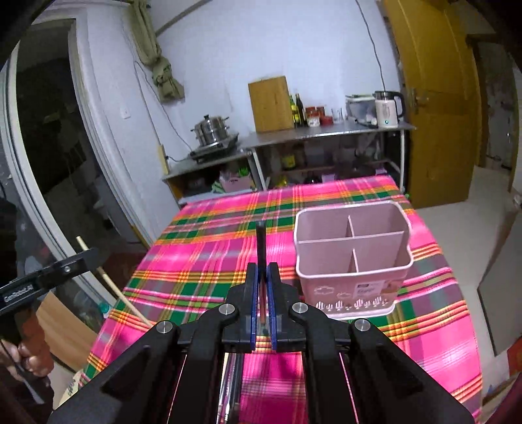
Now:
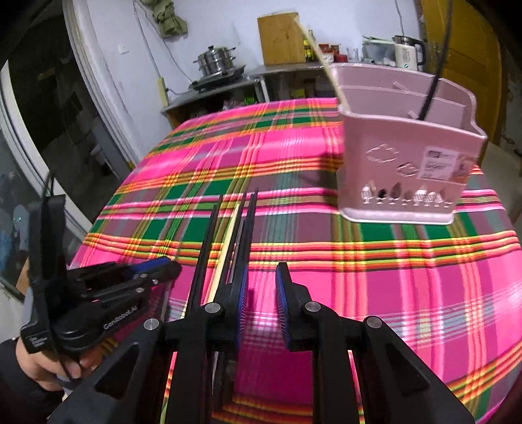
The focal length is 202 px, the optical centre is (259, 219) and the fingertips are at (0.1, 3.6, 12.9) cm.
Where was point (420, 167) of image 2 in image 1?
[354, 293]
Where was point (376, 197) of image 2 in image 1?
[326, 307]
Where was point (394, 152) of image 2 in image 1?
[333, 289]
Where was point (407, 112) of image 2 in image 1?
[351, 250]
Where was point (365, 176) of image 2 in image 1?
[316, 300]
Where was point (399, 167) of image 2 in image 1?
[338, 294]
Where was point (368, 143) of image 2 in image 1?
[314, 287]
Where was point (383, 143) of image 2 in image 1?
[324, 286]
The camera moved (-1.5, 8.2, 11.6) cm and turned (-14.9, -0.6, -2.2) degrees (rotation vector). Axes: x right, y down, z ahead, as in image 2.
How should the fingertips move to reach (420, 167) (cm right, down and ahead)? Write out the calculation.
Match in image 1: (354, 293)
Lens distortion: too large to triangulate
Depth by eye ≈ 12.5 cm
Right of the camera ≈ 13.6 cm
Down from the camera ≈ -4.4 cm
From the fingertips = (right, down, depth) - fingertips = (13.6, -4.4, 12.5) - (0.1, 3.6, 12.9) = (13.5, -8.0, -0.4) cm
Between the fingers? no
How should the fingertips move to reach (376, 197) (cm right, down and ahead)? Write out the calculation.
Match in image 1: (326, 307)
Lens distortion: too large to triangulate
Depth by eye ≈ 16.6 cm
Right of the camera ≈ 11.1 cm
Down from the camera ≈ -2.1 cm
From the fingertips = (right, down, depth) - fingertips = (11.1, -2.1, 16.6) - (0.1, 3.6, 12.9) = (11.0, -5.7, 3.7) cm
Between the fingers? no
